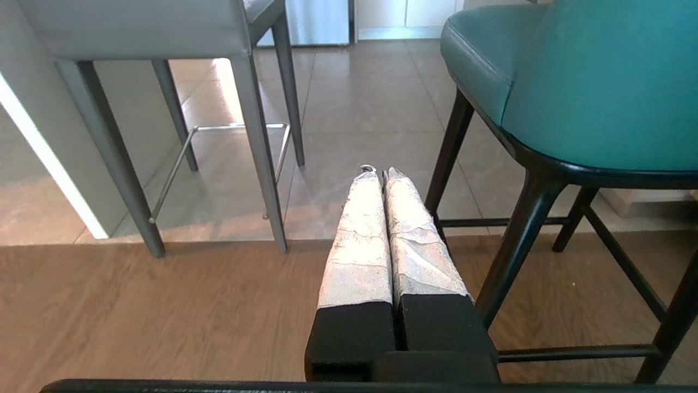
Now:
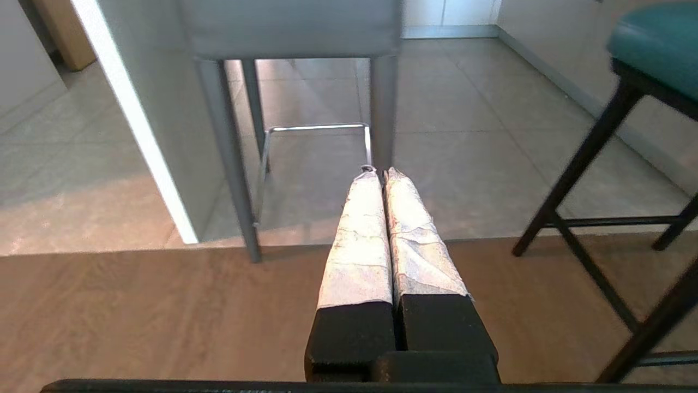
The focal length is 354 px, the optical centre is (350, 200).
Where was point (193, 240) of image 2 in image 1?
[103, 235]
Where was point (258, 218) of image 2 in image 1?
[155, 214]
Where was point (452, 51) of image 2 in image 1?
[413, 52]
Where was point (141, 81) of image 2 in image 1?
[21, 80]
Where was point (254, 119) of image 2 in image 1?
[174, 118]
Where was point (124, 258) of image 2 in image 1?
[34, 252]
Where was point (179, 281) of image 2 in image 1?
[81, 274]
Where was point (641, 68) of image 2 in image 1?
[453, 68]
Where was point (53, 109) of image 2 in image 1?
hidden
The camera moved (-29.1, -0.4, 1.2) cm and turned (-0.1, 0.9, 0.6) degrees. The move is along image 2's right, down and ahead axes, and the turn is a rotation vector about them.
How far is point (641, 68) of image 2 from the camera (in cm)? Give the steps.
Match in image 1: (453, 68)
Lens distortion: small
Without the rotation = (453, 68) rotated by (0.1, -0.9, -0.6) degrees = (446, 67)
Shift in x = 446 - 641 = -195 px
Pixels from centre = 446 - 350 = 96 px
Depth = (focal length × move right - pixels from centre × move ahead) / shift = (354 × (-29.1) - 96 × 1.2) / (-195) = (-10301.4 - 115.2) / (-195) = -10416.6 / (-195) = 53.4 cm
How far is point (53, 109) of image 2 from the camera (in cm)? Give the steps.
Match in image 1: hidden, so can't triangulate
Depth ≈ 166.1 cm
